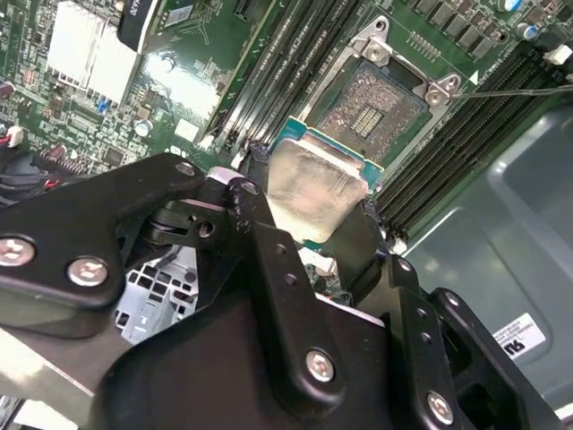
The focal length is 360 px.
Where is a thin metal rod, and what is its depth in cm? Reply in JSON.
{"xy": [498, 93], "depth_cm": 21.2}
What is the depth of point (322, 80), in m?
0.211
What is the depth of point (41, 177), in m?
0.248
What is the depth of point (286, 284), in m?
0.076
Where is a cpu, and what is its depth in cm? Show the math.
Position in the image: (313, 188)
Endpoints: (269, 163), (351, 210)
Apparent size = √((351 - 269)² + (210 - 163)²) = 95 px
Physical size ≈ 4.0 cm
Distance = focal length · physical size / apparent size = 360 · 4.0 / 95 = 15.2 cm
